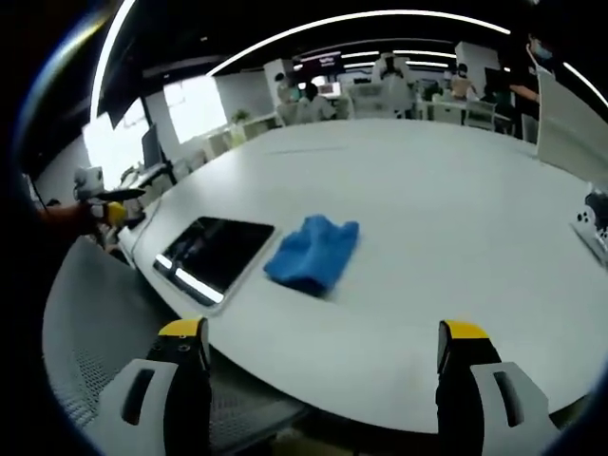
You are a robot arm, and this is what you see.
Question: distance from camera to the point at (249,367)?
1. 7.5 centimeters
2. 28.4 centimeters
3. 14.6 centimeters
Answer: 3

Question: For this photo, is the point at (370,318) or the big white table located at (427,229) closer to the camera?
1. the point at (370,318)
2. the big white table located at (427,229)
Answer: 1

Question: Is it more than 500 centimeters from the camera to the point at (440,109)?
1. No
2. Yes
Answer: 1

Question: Which of the point at (417,382) and the crumpled blue cleaning cloth located at (313,255) is at the greater distance from the camera?
1. the point at (417,382)
2. the crumpled blue cleaning cloth located at (313,255)
Answer: 2

